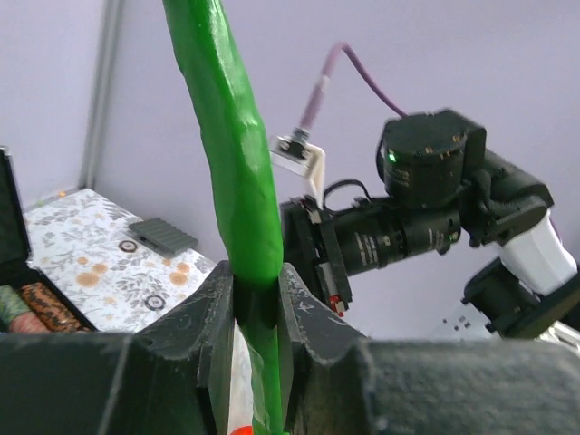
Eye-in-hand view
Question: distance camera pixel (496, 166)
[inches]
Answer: 13.7 in.

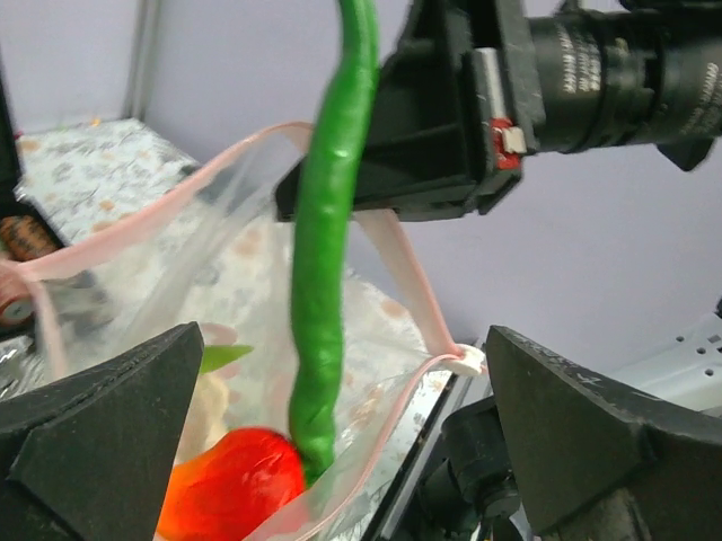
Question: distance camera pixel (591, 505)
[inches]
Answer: 3.4 in.

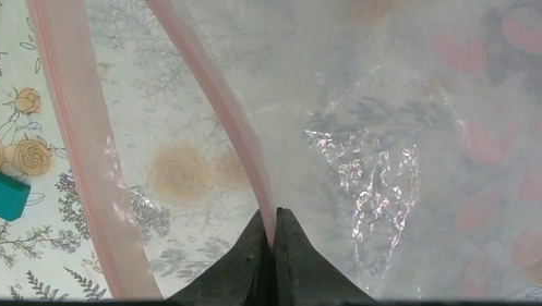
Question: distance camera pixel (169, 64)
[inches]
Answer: 12.4 in.

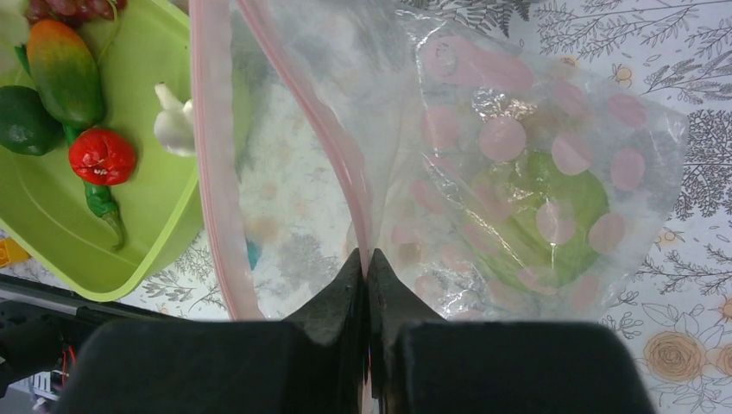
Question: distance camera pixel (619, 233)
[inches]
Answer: 11.4 in.

